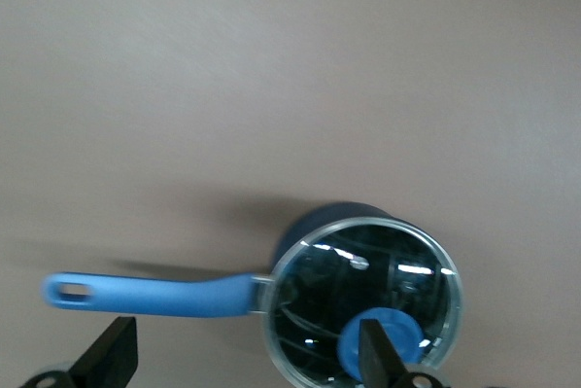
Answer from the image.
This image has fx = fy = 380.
- Hey, is the hand aimed at the lid at 358,265 to within about 2 inches? Write 1 for yes and 0 for no.
- 0
- What's the distance to the pot handle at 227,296 from the camera position? Answer in a sentence.
- From the viewpoint of this photo, the pot handle is 11.8 inches away.
- Where is the pot handle left-right relative to the gripper fingers, and how far? Answer in a sentence.
- The horizontal offset in the image from the tool tip to the pot handle is 1.0 inches to the left.
- how far in front of the tool tip is the lid at 358,265, along the approach
Answer in a sentence.
- The approach-axis offset between the TCP and the lid at 358,265 is 5.5 inches.
